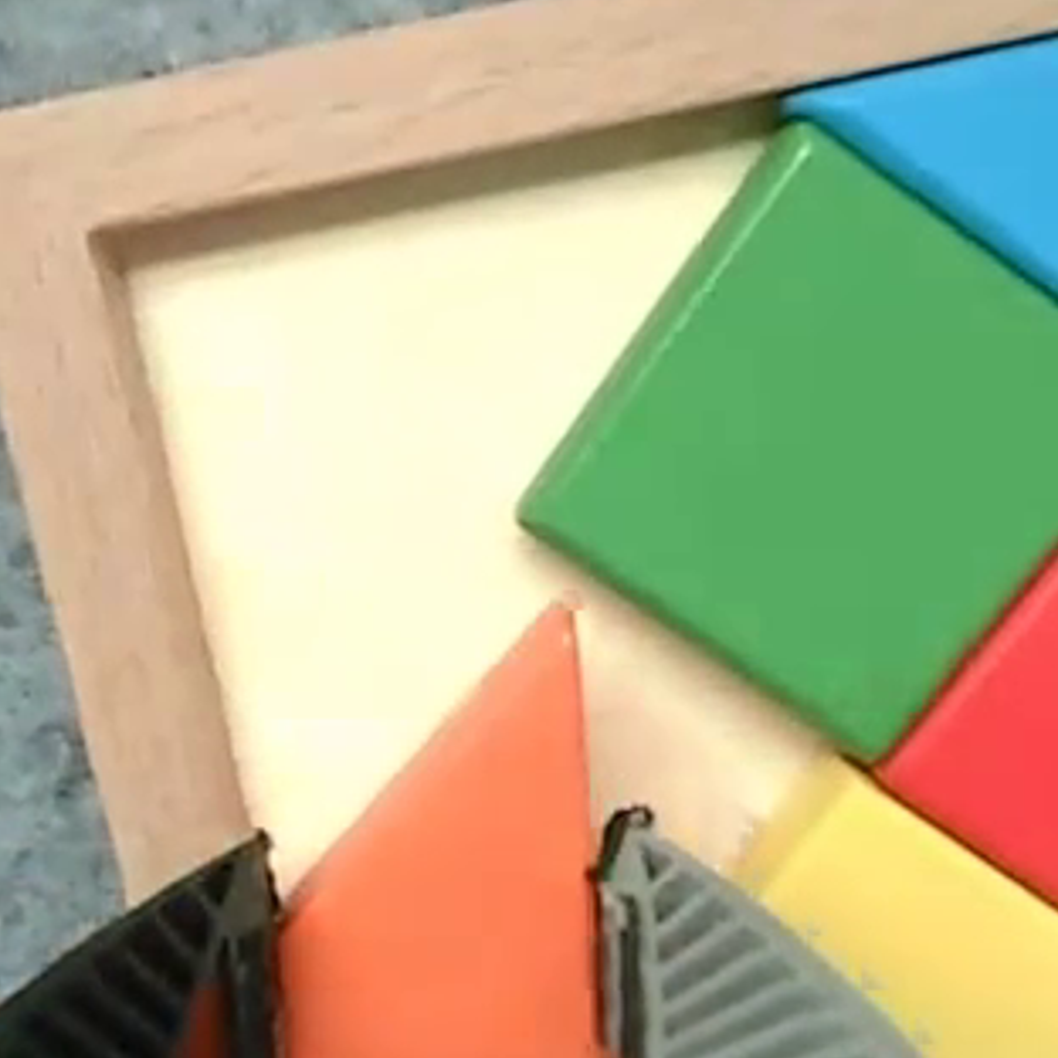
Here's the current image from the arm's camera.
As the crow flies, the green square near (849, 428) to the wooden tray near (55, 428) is 6.0cm.
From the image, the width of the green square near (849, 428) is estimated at 3.5cm.
